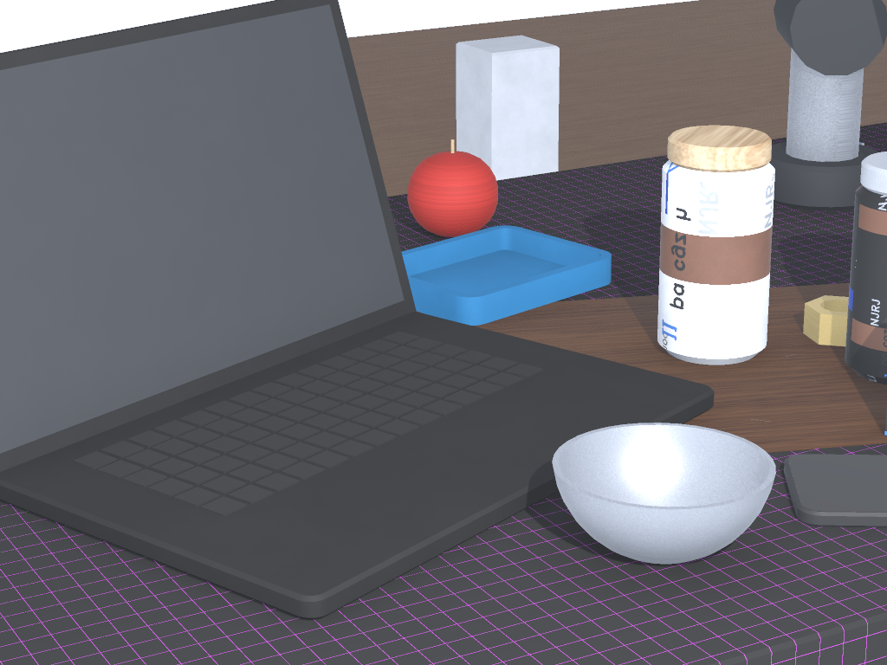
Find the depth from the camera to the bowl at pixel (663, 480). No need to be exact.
about 987 mm
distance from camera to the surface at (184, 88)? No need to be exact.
about 1130 mm
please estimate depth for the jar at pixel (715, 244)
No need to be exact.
about 1161 mm
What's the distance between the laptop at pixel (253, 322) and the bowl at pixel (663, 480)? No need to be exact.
about 288 mm
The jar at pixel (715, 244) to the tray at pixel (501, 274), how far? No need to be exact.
about 234 mm
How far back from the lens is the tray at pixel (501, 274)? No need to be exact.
about 1360 mm
